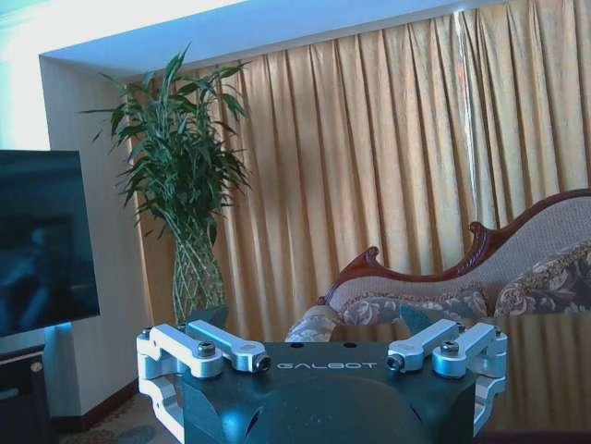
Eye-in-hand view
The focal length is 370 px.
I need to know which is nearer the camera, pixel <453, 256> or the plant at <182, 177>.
the plant at <182, 177>
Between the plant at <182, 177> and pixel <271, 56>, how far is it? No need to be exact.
roughly 1.3 m
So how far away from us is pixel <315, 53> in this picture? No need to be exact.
roughly 2.6 m
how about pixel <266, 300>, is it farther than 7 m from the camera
nope
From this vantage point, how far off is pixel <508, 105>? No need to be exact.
roughly 2.4 m
